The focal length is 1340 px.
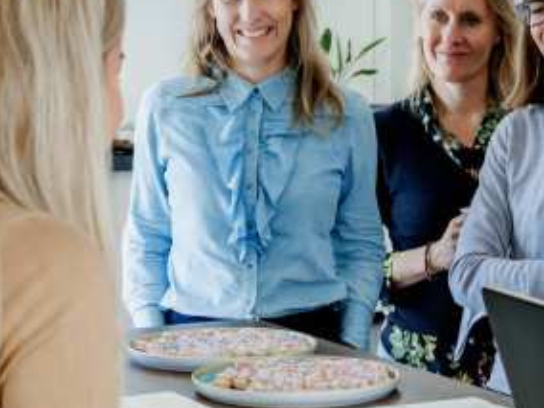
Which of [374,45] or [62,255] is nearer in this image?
[62,255]

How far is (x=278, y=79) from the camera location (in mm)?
2828

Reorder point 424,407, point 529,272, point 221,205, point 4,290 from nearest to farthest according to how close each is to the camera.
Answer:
point 4,290
point 424,407
point 529,272
point 221,205

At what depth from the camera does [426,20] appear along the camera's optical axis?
2.92 m

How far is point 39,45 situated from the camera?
3.85 feet

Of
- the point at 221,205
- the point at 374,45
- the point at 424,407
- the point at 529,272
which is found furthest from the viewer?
the point at 374,45

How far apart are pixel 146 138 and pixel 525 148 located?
801mm

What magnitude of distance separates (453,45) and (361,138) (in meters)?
0.28

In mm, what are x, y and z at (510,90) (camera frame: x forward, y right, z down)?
(2835, 497, -235)

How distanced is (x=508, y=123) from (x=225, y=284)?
644mm

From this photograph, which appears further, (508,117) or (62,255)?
(508,117)

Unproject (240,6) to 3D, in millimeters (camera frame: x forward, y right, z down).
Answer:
(2782, -65, -404)

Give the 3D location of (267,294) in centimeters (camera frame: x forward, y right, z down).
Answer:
(271, -1, 18)

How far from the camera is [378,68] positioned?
730 cm

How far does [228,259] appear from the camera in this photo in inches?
107

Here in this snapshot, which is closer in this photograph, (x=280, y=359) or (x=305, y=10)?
(x=280, y=359)

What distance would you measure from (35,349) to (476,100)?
6.50ft

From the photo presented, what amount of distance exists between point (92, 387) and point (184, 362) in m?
1.11

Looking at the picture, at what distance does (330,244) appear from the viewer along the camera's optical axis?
2807mm

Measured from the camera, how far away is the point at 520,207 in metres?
2.54

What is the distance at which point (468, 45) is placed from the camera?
9.44 ft

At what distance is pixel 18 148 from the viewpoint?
3.83 feet

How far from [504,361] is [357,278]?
1293mm
